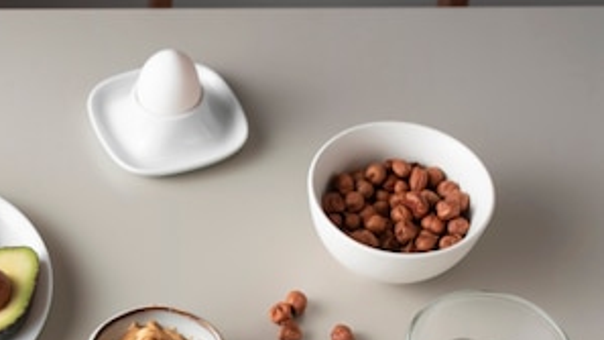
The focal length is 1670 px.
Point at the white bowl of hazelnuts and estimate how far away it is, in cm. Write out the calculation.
Position in the image: (399, 200)
Opposite edges: (310, 186), (491, 214)
Size in pixels = sqrt((491 - 310)^2 + (214 - 186)^2) = 183 px
True size: about 10.5 cm
Depth = focal length * true size / size in pixels = 1670 * 10.5 / 183 = 95.8 cm
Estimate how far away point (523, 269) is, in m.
0.975
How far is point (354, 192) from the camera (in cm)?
96.7
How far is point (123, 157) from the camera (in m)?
1.033
